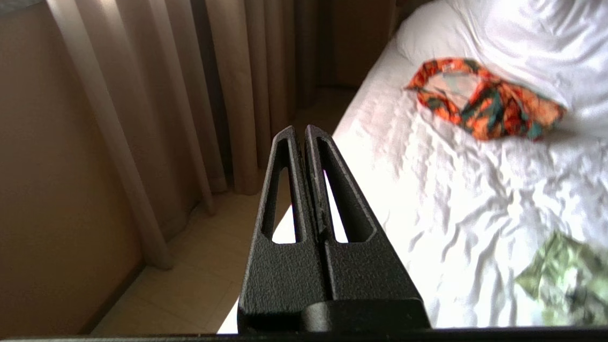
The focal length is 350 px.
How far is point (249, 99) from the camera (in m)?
1.34
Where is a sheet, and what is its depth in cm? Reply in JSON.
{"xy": [471, 199], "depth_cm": 83.0}
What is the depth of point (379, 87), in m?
1.28
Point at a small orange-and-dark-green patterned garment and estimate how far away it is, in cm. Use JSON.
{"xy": [497, 110], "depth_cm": 97.5}
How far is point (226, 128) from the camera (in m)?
1.50
